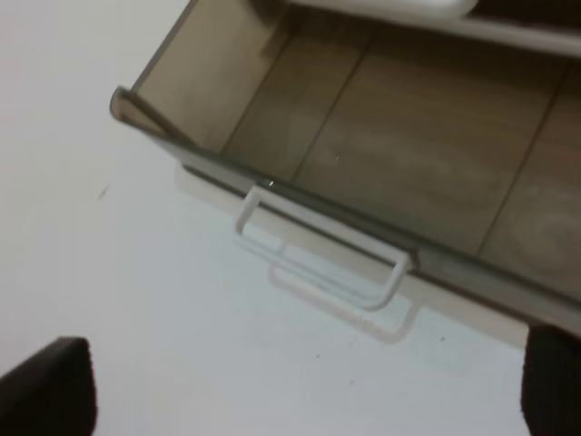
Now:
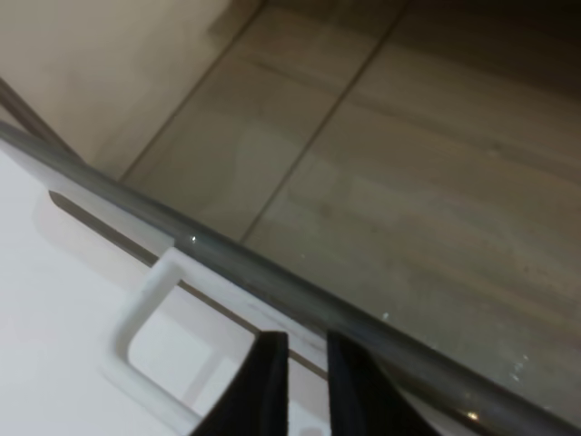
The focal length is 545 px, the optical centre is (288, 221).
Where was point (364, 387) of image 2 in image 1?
on the gripper
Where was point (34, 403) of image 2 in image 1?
[174, 280]
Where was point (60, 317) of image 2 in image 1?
[180, 237]
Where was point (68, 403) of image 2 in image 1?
[192, 278]
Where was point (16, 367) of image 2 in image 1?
[161, 264]
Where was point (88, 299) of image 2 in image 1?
[193, 226]
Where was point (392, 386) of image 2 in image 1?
on the gripper
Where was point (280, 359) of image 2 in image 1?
on the gripper
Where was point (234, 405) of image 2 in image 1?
on the gripper
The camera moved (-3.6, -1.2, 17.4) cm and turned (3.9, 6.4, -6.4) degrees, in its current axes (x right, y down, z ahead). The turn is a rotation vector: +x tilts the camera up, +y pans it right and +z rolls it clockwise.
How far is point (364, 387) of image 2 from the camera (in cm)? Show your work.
In image 1: it moves with the camera, so can't triangulate
Estimated depth ~ 9.0 cm
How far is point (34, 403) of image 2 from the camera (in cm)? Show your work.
In image 1: (174, 280)
Lens distortion: small
Without the rotation = (174, 280) rotated by (-3.9, -6.4, 6.4) degrees = (99, 303)
Parallax in y = 303 - 403 = -100 px
Pixels from centre = 303 - 221 = 82 px
Depth = (focal length * move down - pixels from centre * move ahead) / parallax = (545 * (-1.2) - 82 * 17.4) / (-100) = (-654 - 1426.8) / (-100) = -2080.8 / (-100) = 20.8 cm
